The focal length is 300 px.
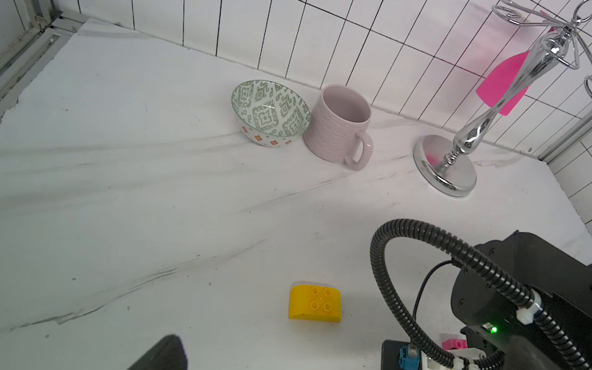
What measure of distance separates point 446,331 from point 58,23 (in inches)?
28.10

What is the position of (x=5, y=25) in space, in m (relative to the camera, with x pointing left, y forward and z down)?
(0.398, 0.498, -0.209)

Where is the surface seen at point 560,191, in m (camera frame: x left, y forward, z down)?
(-0.709, 0.699, 0.018)

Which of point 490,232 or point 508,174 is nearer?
point 490,232

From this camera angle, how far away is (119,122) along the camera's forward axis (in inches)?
17.00

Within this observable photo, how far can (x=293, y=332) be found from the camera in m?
0.339

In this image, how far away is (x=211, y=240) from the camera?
0.374 metres

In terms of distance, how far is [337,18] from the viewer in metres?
0.541

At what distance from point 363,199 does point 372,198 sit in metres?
0.020

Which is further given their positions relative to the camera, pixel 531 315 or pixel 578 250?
pixel 578 250

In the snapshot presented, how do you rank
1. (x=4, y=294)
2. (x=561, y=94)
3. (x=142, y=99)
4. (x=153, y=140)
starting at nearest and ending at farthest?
1. (x=4, y=294)
2. (x=153, y=140)
3. (x=142, y=99)
4. (x=561, y=94)

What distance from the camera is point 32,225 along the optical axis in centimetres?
33.7

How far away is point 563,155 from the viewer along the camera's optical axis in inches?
29.31

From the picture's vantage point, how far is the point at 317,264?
39.3cm

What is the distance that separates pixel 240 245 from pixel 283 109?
0.718 ft

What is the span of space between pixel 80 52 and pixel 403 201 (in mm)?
528

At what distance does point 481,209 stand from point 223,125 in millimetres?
506

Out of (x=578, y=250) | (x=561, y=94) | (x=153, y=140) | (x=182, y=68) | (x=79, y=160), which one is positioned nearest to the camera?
(x=79, y=160)

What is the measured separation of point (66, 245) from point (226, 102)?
274mm

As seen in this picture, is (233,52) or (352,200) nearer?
(352,200)

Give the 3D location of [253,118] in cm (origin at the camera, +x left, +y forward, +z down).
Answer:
(6.0, 48.4, -9.6)

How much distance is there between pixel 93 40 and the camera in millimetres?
500

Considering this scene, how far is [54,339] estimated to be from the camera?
291 mm
